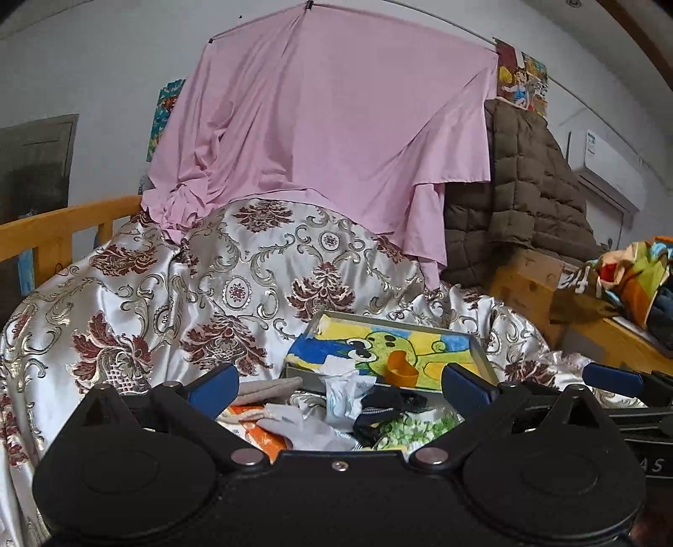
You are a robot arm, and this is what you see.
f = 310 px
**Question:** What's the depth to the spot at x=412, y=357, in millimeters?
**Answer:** 606 mm

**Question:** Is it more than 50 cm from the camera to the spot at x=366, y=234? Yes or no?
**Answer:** Yes

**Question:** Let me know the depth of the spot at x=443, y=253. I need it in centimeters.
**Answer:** 92.7 cm

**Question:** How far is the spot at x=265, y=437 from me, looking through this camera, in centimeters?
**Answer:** 30.2 cm

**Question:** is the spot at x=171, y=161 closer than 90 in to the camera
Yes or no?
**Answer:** Yes

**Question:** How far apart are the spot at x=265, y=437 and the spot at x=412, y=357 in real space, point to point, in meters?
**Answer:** 0.377 m

